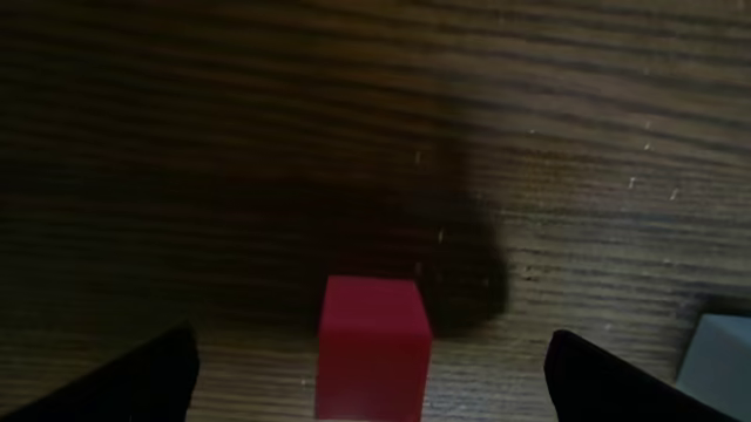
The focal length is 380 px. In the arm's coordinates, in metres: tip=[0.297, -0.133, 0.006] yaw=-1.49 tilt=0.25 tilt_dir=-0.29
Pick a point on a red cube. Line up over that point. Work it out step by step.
Red cube: at (373, 347)
Going straight down, the gripper lands at: (368, 352)
Error right in the picture: about 0.001 m
Error up in the picture: about 0.008 m
Picture right, in the arm's axes = (cos(yaw), sin(yaw)) = (cos(-1.49), sin(-1.49)) = (0.081, -0.997)
Picture up, in the arm's axes = (-sin(yaw), cos(yaw)) = (0.997, 0.081)
Move = error right * picture right + error up * picture up = 0.001 * (0.081, -0.997) + 0.008 * (0.997, 0.081) = (0.008, 0.000) m
New position = tip + move = (0.297, -0.133) + (0.008, 0.000) = (0.305, -0.133) m
Length of the move = sqrt(0.008^2 + 0.000^2) = 0.008 m
Lined up already (within 0.02 m)? 0.008 < 0.02, so yes
